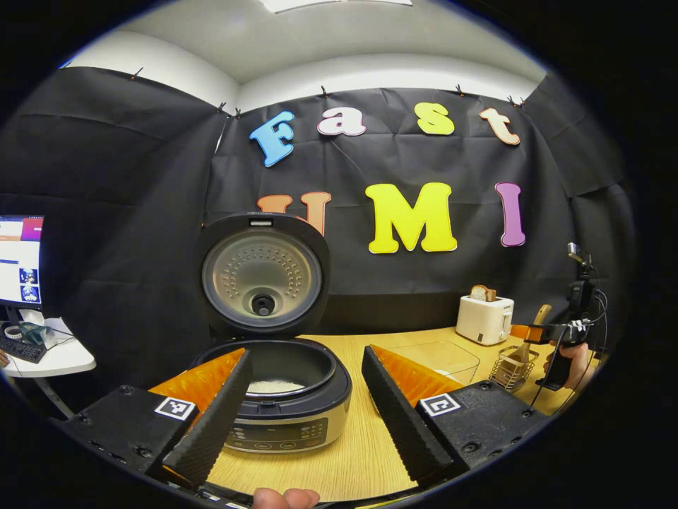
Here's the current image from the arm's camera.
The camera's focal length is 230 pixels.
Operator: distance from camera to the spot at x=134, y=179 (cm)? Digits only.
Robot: 54
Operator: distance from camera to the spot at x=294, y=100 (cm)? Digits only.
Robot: 89
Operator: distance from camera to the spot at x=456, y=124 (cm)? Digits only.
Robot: 72
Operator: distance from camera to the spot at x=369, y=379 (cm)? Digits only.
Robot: 12
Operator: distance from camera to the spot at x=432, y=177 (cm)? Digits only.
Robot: 74
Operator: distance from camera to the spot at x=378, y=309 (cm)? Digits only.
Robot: 77
